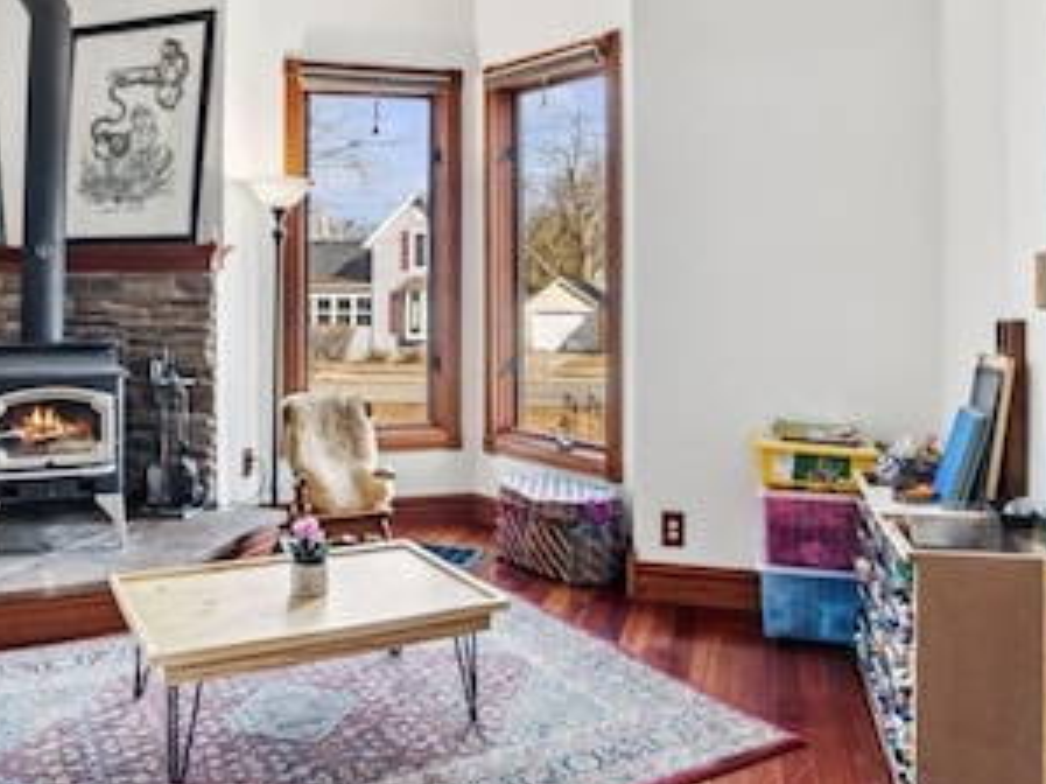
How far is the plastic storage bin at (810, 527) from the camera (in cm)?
344.1
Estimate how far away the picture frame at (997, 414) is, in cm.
261.0
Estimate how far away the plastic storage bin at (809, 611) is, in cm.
346.7
